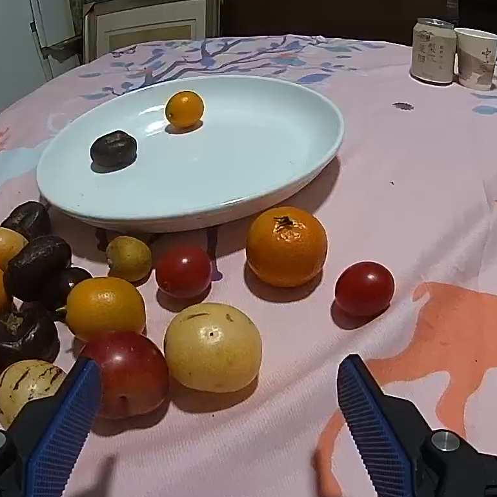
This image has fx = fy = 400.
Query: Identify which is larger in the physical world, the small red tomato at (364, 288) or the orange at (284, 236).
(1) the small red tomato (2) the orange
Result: (2) the orange
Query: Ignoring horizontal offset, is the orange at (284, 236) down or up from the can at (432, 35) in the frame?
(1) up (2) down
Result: (2) down
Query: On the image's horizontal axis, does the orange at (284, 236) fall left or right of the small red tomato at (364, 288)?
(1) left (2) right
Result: (1) left
